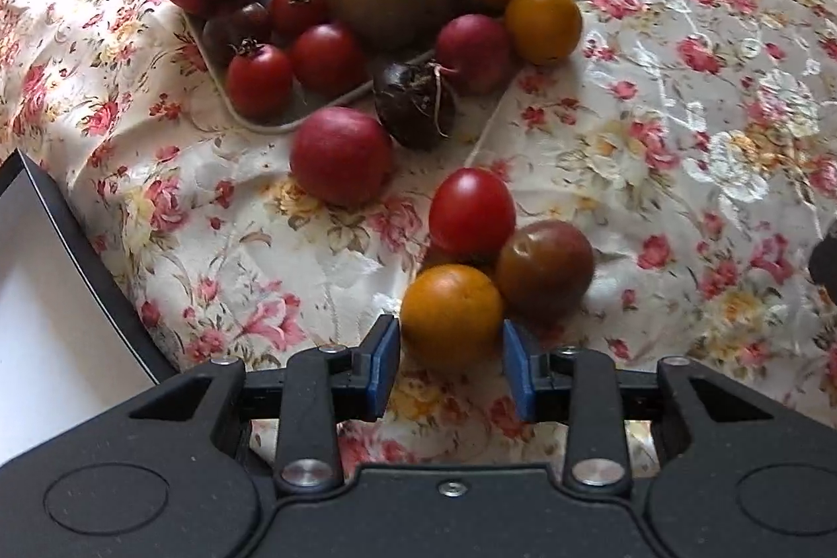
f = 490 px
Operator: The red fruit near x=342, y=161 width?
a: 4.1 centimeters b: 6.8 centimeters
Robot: a
